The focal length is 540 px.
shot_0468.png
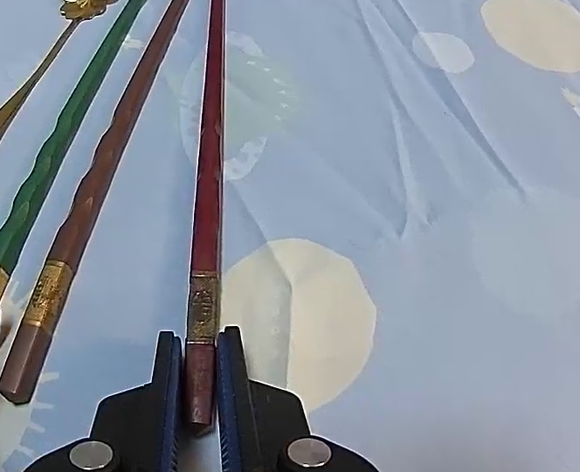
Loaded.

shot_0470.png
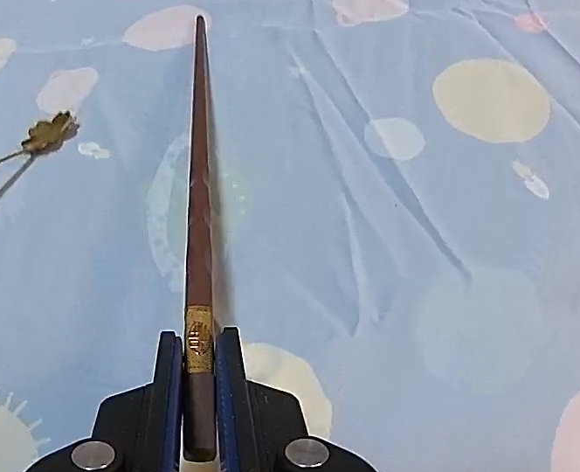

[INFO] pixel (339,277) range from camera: 6.7 inches
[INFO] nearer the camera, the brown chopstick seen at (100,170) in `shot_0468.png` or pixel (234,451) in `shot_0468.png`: pixel (234,451) in `shot_0468.png`
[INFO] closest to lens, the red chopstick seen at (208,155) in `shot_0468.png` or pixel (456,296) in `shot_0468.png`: pixel (456,296) in `shot_0468.png`
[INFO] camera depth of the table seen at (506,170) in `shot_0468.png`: 6.2 inches
